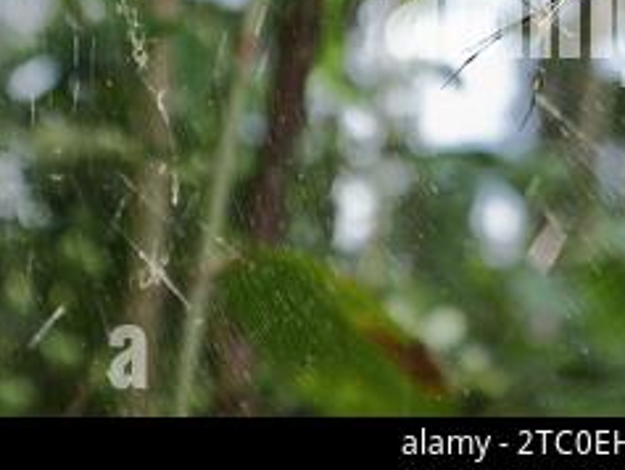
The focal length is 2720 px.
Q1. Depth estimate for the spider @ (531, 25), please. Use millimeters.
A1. Looks like 1802 millimeters.

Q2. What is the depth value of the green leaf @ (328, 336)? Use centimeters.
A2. Estimated at 176.9 centimeters.

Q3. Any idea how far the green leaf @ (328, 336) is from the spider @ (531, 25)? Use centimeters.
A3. Estimated: 24.5 centimeters.

